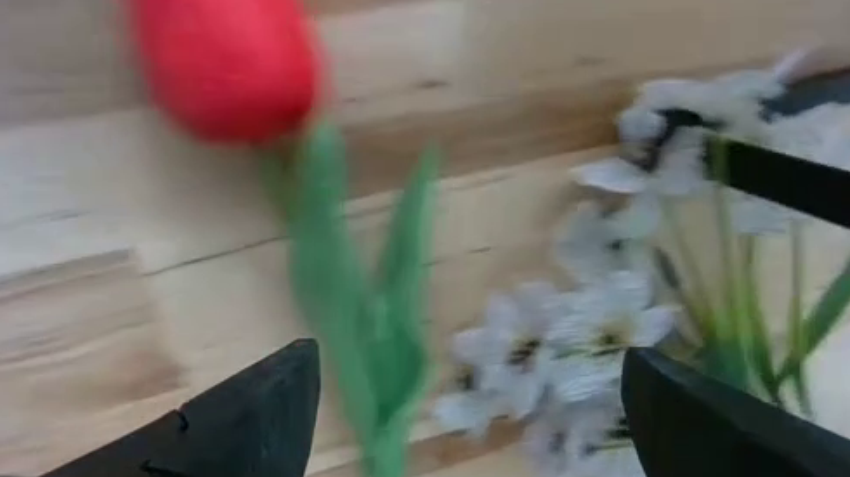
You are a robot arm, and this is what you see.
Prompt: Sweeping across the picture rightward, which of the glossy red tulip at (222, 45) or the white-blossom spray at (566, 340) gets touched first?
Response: the glossy red tulip

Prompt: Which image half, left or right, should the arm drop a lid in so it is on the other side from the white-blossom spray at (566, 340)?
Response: left

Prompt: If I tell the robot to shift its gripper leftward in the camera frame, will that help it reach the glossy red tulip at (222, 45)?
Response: yes

